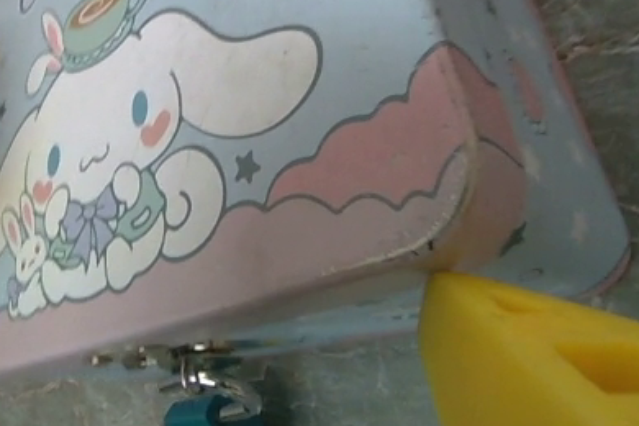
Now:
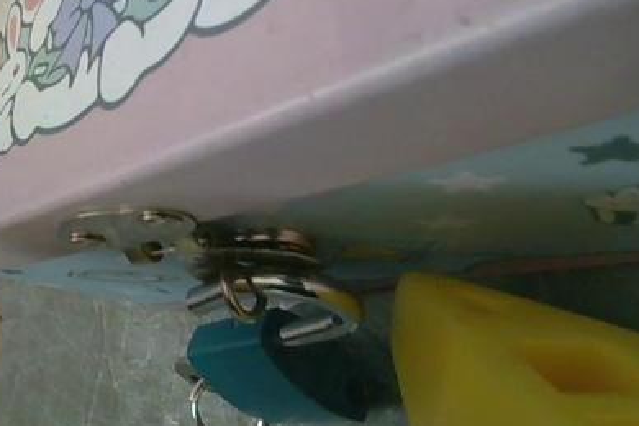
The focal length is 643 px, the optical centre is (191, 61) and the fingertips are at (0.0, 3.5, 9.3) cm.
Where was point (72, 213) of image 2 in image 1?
[96, 352]
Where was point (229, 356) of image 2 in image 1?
out of view
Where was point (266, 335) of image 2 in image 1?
[210, 413]
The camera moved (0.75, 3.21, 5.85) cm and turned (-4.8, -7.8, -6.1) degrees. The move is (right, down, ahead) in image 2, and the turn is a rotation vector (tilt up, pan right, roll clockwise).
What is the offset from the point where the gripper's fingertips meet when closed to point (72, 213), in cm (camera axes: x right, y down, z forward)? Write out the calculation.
Match in image 1: (96, 352)
Lens distortion: small
With the camera's turn undone = (96, 352) rotated by (4.8, 7.8, 6.1) degrees = (160, 279)
Parallax in x = 160 − 72 = 88 px
Pixels from centre = 160 − 191 = -31 px
Depth = (focal length × move right − pixels from centre × move ahead) ÷ parallax = (643 × 0.75 − (-31) × 5.85) ÷ 88 = (482.25 − (-181.35)) ÷ 88 = 663.6 ÷ 88 = 7.5 cm
Right of the camera = (x − centre x) × depth ÷ focal length = (72 − 191) × 7.5 ÷ 643 = -1.4 cm
Down from the camera = (y − centre y) × depth ÷ focal length = (213 − 61) × 7.5 ÷ 643 = 1.8 cm
From the fingertips = (right, down, depth) − fingertips = (-1.4, 1.8, 7.5) − (0.0, 3.5, 9.3) = (-1.4, -1.7, -1.8) cm
Would closing now pinch that exact spot? no
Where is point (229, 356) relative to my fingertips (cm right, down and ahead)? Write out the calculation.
Match in image 1: out of view, so can't triangulate
Depth ≈ 9.9 cm
Right of the camera = (x − centre x) × depth ÷ focal length = (229 − 191) × 9.9 ÷ 643 = 0.6 cm
Down from the camera = (y − centre y) × depth ÷ focal length = (356 − 61) × 9.9 ÷ 643 = 4.5 cm
From the fingertips = (right, down, depth) − fingertips = (0.6, 4.5, 9.9) − (0.0, 3.5, 9.3) = (0.6, 1.0, 0.6) cm
Would closing now pinch that exact spot? maybe
